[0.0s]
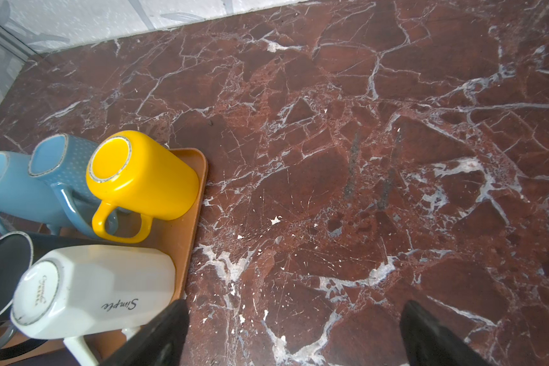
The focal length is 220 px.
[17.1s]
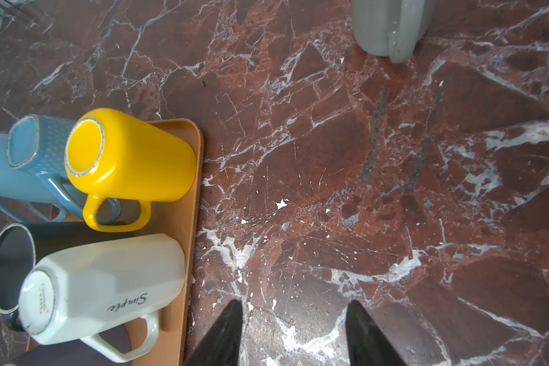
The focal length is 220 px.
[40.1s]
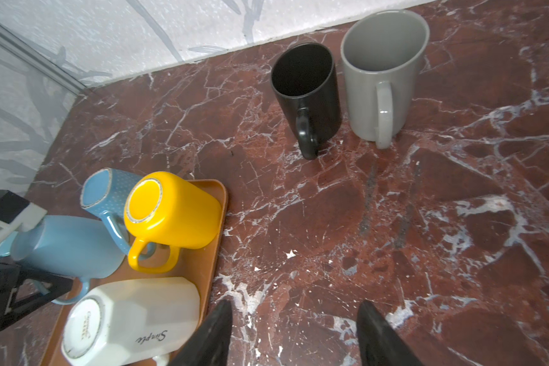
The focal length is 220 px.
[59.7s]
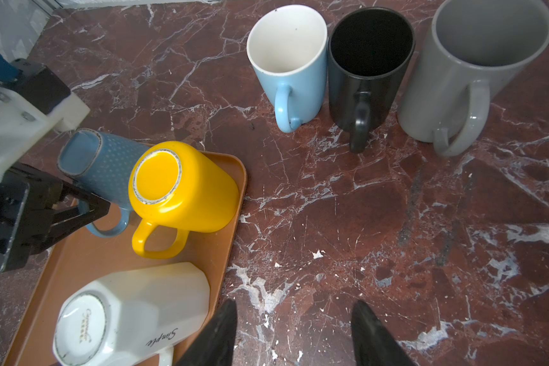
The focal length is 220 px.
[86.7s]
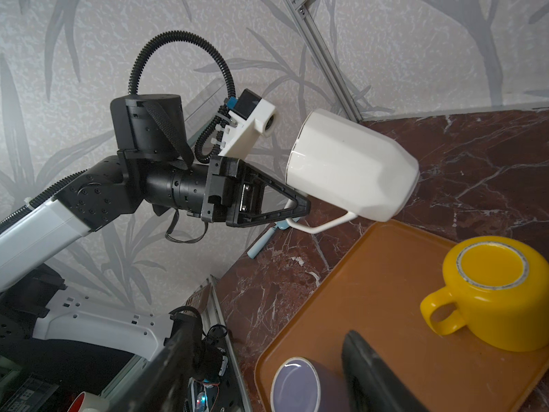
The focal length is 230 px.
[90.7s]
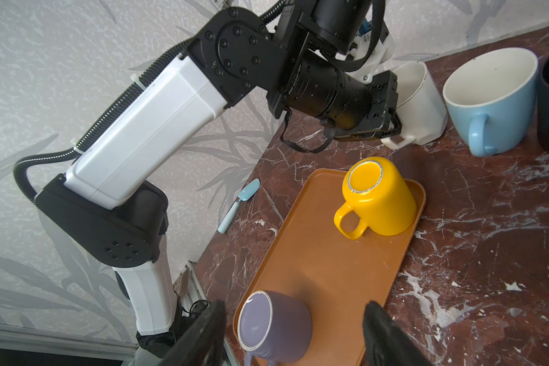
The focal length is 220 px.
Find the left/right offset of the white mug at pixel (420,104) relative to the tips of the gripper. 0.190 metres right
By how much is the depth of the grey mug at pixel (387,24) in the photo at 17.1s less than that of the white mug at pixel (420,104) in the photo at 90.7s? 0.120 metres
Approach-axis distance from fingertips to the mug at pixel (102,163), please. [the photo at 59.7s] Roughly 0.143 metres
